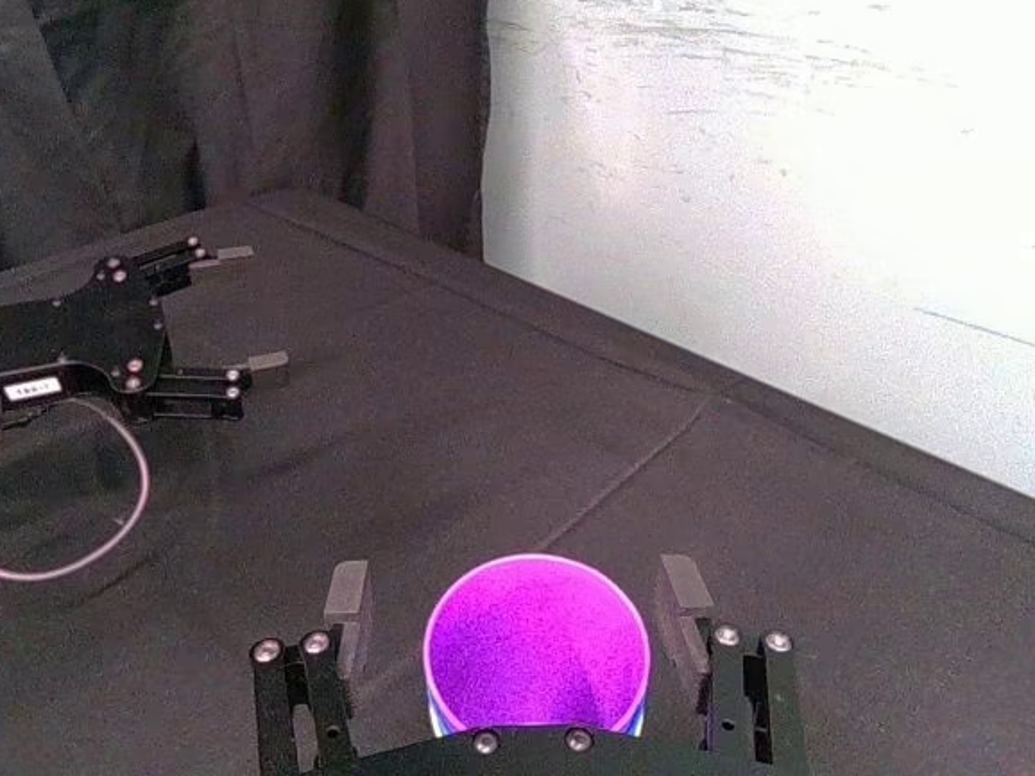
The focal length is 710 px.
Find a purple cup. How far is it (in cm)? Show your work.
Location: (536, 640)
Edge pixels: (425, 645), (648, 643)
Apparent size = sqrt((648 - 425)^2 + (645 - 643)^2) = 223 px
Actual size ≈ 6.6 cm
Distance = focal length * actual size / apparent size = 710 * 6.6 / 223 = 21.0 cm
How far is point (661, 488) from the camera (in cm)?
39.3
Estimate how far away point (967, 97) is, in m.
0.537
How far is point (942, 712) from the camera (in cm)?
28.1
